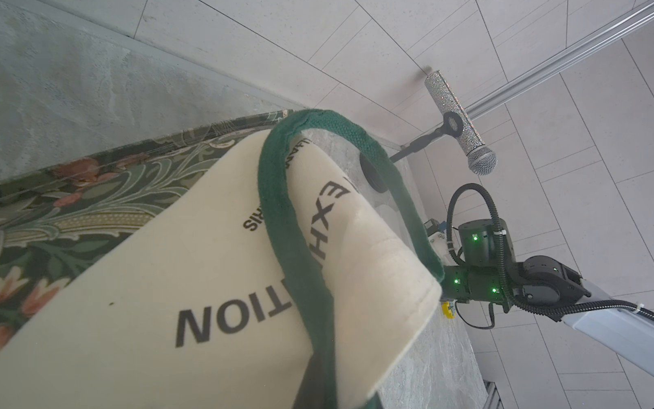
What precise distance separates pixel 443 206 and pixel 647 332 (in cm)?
55.8

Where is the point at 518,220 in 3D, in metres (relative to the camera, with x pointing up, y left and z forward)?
(-0.043, -0.536, 0.737)

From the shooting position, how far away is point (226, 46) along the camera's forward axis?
403 millimetres

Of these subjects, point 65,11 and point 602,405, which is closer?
point 65,11

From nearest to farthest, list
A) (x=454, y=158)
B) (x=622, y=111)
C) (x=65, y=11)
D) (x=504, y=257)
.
(x=65, y=11)
(x=504, y=257)
(x=622, y=111)
(x=454, y=158)

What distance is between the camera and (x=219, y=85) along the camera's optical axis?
40.5 cm

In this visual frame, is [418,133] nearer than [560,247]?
No

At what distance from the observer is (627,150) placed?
0.594 m

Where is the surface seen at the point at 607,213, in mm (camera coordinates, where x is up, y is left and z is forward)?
(-20, -665, 618)

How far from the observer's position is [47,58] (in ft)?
0.876

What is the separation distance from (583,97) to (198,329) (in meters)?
0.910

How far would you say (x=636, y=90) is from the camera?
1.915 ft

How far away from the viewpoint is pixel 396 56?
0.523 meters

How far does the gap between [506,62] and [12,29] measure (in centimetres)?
82.0

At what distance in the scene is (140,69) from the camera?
328 mm

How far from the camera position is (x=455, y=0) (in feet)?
1.443

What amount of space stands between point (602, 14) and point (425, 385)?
81.8 centimetres

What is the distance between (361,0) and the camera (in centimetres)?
39.8

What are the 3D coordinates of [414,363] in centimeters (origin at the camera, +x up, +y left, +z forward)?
(-28.5, -16.9, 51.7)

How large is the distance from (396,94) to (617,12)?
19.55 inches

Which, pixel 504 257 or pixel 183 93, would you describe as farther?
pixel 504 257

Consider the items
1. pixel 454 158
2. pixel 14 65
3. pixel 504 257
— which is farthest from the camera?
pixel 454 158

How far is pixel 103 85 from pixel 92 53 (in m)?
0.035
